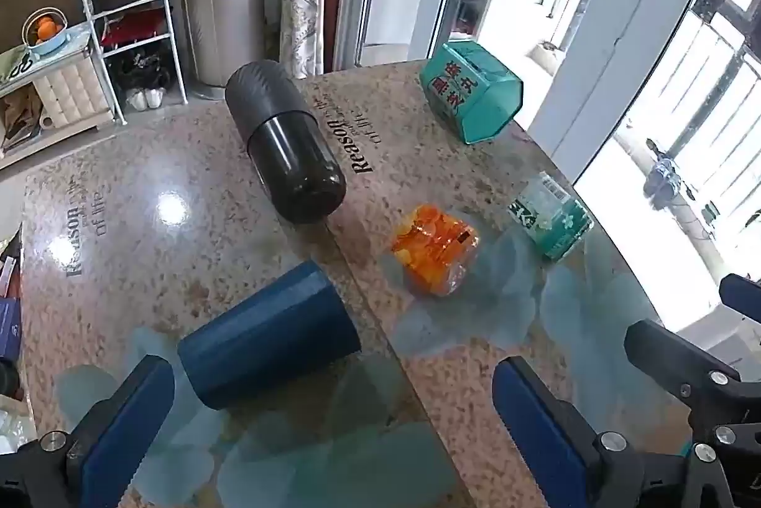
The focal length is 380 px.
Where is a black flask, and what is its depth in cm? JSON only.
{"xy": [285, 142], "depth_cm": 32.9}
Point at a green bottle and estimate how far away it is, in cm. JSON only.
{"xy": [551, 223], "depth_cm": 33.3}
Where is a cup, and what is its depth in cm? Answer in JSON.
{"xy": [269, 335], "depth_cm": 24.0}
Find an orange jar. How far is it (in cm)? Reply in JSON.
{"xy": [433, 251], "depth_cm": 29.3}
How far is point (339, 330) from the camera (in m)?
0.24
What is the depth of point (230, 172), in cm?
39.0
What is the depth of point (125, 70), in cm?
135.3
